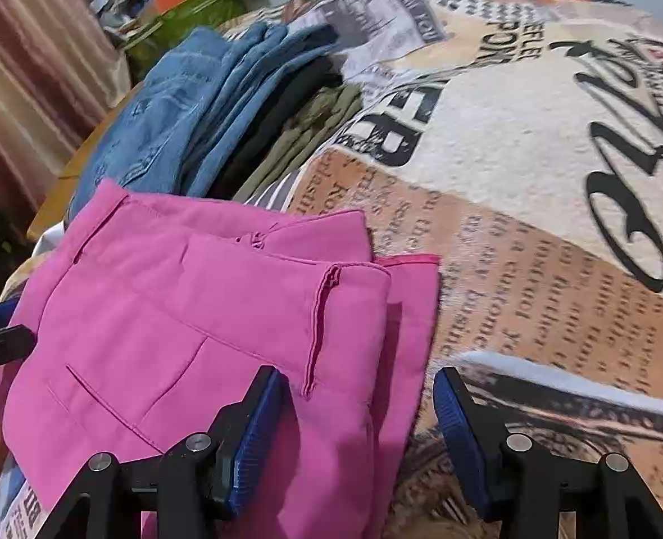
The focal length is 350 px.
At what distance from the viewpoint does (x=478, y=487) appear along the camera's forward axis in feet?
0.198

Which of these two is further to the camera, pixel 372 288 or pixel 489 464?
pixel 372 288

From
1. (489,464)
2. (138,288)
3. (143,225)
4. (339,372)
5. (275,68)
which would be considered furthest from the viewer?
(275,68)

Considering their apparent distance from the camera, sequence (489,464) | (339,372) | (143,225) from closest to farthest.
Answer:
(489,464) < (339,372) < (143,225)

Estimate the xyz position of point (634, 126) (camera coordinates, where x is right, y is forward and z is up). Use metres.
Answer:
(0.165, 0.125, 0.084)

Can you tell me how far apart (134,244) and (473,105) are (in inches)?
7.50

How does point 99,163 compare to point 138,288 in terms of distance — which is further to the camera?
point 99,163

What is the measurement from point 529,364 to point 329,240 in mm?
95

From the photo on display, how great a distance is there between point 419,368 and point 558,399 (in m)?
0.056

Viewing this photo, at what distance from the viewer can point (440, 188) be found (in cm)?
14.9

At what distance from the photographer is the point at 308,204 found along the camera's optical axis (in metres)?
0.160

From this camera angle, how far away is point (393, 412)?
0.375 ft

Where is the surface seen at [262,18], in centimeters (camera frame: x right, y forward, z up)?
(-20.1, 75.5, 68.7)

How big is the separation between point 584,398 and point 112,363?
0.193 m

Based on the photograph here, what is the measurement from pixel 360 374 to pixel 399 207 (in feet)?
0.253

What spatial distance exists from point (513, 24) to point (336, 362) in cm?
40.0

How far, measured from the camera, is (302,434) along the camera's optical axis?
0.333 feet

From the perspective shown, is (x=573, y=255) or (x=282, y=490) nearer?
(x=282, y=490)

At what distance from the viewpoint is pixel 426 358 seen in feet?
0.405

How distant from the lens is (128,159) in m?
0.244

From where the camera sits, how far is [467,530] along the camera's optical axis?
0.089 m

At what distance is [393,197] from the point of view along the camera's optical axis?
15.4 cm

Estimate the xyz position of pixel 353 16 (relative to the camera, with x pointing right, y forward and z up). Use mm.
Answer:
(22, 376, 341)
